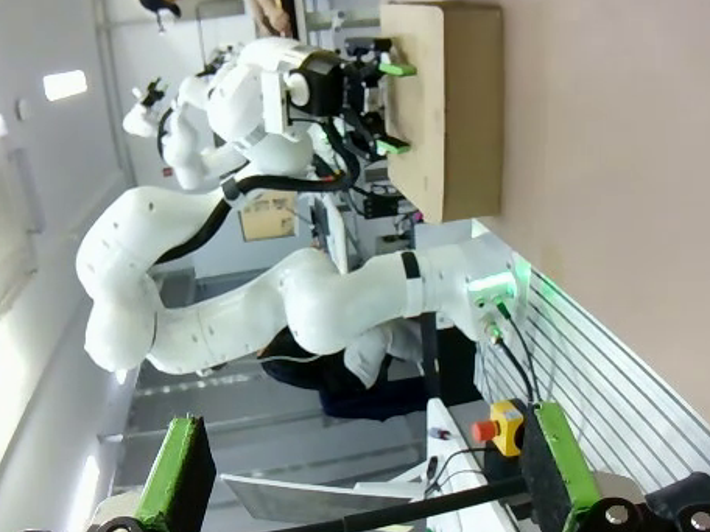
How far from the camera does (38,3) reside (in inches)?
132.18

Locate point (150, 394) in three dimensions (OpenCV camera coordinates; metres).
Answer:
(-1.667, 1.046, 4.356)

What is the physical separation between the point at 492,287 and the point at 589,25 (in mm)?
571

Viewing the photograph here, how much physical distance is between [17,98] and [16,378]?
1.751 meters

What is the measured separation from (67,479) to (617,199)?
12.136 feet

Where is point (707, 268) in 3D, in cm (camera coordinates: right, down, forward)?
(23.6, 0.0, 33.0)

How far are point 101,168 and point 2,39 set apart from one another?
6.524 ft

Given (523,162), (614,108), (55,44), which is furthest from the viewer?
(55,44)

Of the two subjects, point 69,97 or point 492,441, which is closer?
point 492,441

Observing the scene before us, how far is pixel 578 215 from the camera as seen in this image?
1.600ft

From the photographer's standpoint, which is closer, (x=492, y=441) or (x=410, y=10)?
(x=410, y=10)

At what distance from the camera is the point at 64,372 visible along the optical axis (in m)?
3.418

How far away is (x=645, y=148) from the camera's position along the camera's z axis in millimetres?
376

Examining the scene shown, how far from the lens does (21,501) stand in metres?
2.499

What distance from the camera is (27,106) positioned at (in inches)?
126.22

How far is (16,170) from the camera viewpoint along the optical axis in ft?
9.782

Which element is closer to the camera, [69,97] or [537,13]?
[537,13]

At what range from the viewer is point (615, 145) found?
0.414 m

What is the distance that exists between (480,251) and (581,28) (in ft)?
1.831

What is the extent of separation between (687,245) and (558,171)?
18.4cm

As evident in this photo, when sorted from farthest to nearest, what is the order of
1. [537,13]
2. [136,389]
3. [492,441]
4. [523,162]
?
[136,389] > [492,441] > [523,162] > [537,13]

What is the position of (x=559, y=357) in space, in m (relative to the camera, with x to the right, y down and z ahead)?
(0.319, 0.140, 0.838)

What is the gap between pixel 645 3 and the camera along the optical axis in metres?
0.335
